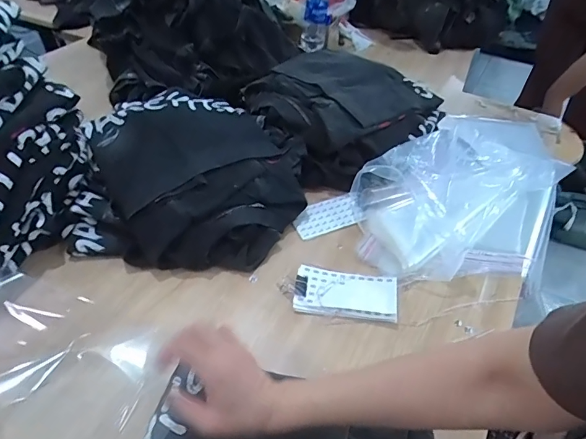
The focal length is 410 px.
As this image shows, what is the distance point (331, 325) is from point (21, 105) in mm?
500

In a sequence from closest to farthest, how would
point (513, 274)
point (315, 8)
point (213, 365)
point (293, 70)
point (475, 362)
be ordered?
point (475, 362)
point (213, 365)
point (513, 274)
point (293, 70)
point (315, 8)

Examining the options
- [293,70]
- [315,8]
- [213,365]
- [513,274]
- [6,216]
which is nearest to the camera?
[213,365]

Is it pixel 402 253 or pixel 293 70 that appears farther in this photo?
pixel 293 70

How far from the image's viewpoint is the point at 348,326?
547mm

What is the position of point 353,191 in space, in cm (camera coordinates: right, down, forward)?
(10.3, -4.6, 69.3)

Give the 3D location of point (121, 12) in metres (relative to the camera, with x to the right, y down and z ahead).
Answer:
(-0.344, -0.417, 0.840)

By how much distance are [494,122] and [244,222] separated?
63.7 cm

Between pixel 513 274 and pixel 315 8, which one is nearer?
pixel 513 274

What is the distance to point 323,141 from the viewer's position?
703 mm

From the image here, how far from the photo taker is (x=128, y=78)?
2.792ft

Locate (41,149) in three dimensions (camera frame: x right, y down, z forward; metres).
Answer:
(-0.335, -0.093, 0.555)

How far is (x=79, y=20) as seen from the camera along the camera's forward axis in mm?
1201

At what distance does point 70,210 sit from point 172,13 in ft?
1.502

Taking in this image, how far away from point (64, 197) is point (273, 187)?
1.007 ft

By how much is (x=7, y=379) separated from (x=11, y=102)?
0.338 m

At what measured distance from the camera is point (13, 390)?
0.462 m

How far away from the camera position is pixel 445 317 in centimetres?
55.2

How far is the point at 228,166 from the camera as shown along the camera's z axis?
0.628 metres

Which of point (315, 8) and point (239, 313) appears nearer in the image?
point (239, 313)

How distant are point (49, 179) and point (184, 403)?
378 mm

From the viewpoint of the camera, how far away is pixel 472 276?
60.3cm

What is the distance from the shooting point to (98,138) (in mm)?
663
